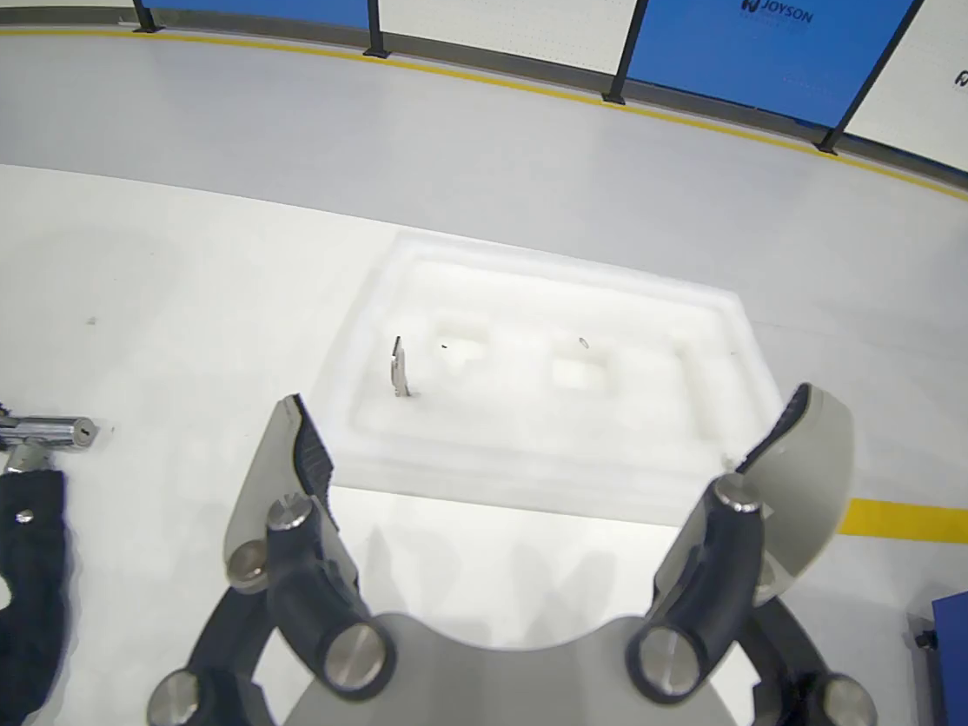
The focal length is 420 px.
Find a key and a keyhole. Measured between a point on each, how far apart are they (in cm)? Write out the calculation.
Key: at (398, 364), depth ~ 24.7 cm
Keyhole: at (84, 431), depth ~ 23.5 cm
Difference in the image plane ~ 19.6 cm
Depth difference = 24.7 - 23.5 = 1.2 cm
Straight-line distance = sqrt(difference in the image plane**2 + depth difference**2) = sqrt(19.6**2 + 1.2**2) = 19.6 cm
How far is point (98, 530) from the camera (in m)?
0.208
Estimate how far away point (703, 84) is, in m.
2.627
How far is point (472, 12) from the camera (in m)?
2.567
